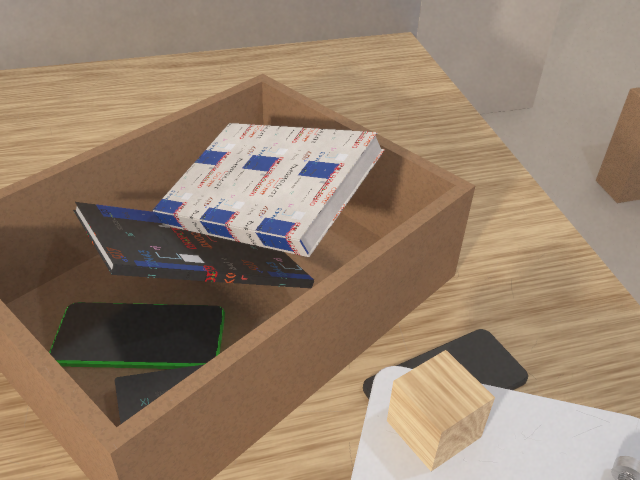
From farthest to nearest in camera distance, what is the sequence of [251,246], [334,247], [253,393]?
[334,247] → [251,246] → [253,393]

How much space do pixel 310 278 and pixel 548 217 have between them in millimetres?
322

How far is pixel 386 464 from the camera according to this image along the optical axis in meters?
0.417

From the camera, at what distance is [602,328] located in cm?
66.8

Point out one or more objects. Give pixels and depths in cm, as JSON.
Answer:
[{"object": "block", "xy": [439, 409], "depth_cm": 39.6}]

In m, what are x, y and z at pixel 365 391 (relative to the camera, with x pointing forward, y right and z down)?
(0.596, 0.040, 0.134)

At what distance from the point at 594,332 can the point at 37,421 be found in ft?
1.718

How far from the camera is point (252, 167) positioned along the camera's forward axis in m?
0.625

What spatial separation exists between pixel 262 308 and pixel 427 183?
206 millimetres

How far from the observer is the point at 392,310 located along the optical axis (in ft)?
2.096

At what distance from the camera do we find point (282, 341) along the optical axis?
1.674 ft

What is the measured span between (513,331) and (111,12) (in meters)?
0.749

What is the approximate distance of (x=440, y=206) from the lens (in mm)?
613

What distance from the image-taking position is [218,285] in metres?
0.692

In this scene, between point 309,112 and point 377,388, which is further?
point 309,112

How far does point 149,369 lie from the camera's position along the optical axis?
61.1 cm

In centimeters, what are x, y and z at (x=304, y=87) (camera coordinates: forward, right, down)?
(100.9, -2.3, -22.9)

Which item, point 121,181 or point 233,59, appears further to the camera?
point 233,59
